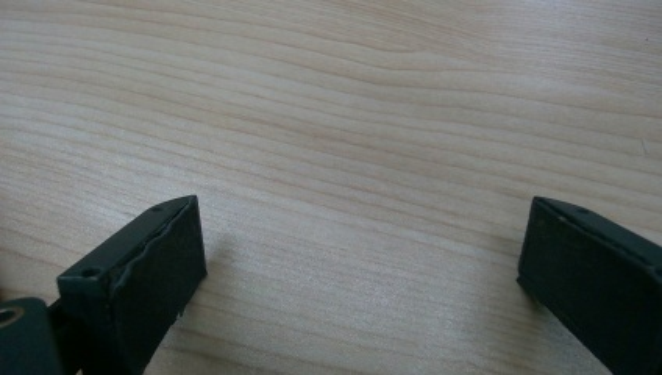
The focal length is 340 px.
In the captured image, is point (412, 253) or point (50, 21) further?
point (50, 21)

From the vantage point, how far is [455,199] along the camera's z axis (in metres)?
0.11

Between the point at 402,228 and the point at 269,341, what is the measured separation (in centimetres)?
4.8

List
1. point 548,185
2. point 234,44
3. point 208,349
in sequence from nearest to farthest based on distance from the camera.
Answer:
point 208,349, point 548,185, point 234,44

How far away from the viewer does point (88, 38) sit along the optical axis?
0.14 metres

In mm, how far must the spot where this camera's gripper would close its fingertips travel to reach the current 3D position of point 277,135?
37

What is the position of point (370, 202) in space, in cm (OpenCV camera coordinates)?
(1.3, 0.5, 10.5)

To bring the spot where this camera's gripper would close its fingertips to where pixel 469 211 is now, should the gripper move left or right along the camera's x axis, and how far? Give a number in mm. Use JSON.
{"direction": "right", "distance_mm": 34}

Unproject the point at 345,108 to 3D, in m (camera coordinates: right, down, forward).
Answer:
(0.006, -0.028, 0.122)

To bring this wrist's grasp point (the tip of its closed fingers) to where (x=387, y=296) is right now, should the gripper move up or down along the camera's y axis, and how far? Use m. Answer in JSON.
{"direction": "down", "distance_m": 0.023}

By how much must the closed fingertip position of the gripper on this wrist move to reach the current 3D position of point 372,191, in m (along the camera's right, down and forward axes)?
(0.004, -0.005, -0.005)

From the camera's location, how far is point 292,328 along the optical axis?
0.292ft

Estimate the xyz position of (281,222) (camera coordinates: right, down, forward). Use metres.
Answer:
(-0.015, 0.011, 0.103)

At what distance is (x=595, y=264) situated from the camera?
6.3 centimetres

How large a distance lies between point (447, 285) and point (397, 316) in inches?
0.66

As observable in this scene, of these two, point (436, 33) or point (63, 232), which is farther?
point (436, 33)

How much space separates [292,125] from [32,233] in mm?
86

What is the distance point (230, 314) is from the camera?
3.57 inches

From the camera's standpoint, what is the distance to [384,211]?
0.10 m

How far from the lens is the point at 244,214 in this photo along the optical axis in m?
0.10

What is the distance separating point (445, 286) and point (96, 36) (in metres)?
0.17

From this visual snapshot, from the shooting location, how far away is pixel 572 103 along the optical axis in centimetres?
12.2

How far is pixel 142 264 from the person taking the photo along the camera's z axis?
0.204 ft

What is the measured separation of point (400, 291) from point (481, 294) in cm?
2.2

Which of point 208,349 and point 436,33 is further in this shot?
point 436,33

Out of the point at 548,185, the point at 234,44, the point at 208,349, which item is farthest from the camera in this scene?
the point at 234,44

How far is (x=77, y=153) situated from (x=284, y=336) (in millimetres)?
94
